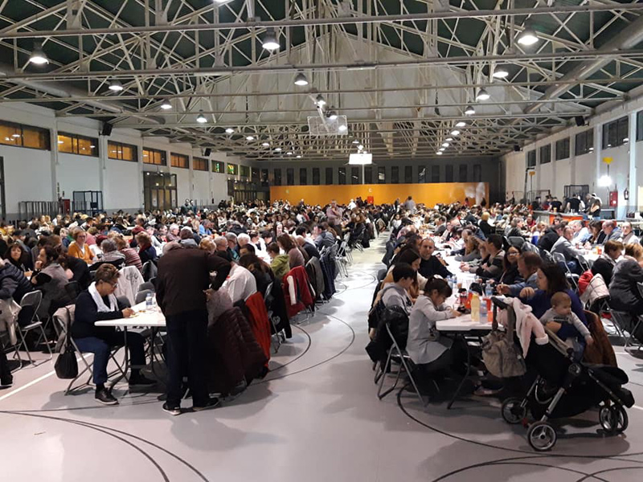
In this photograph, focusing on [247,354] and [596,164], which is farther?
[596,164]

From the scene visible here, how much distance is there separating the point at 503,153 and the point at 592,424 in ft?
126

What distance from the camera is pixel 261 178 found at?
44.5 meters

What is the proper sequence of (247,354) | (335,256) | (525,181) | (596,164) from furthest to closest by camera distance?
(525,181) → (596,164) → (335,256) → (247,354)

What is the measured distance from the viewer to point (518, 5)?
1329 centimetres

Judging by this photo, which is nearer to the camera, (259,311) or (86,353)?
(259,311)

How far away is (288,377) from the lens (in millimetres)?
5176

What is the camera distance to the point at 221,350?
14.7ft

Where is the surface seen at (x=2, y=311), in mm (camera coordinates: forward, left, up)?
(5371, 3153, -696)

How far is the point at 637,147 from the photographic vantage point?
55.1 feet

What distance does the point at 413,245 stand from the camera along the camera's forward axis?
22.4 ft

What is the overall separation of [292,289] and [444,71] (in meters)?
19.6

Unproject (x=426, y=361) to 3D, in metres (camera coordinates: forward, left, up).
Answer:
(4.21, -0.81, -0.94)

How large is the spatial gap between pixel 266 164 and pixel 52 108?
88.5ft

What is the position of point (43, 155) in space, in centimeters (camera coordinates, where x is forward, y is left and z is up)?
(1773, 910, 280)

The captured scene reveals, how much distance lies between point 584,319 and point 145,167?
23.3 metres

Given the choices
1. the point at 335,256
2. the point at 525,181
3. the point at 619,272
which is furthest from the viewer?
the point at 525,181

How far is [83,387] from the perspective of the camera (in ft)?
16.4

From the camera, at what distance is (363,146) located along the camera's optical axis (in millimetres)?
33094

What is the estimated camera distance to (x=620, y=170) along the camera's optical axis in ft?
59.5

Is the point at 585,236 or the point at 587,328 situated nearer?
the point at 587,328

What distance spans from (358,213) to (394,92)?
10.1m

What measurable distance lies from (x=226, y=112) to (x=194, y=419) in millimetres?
15413
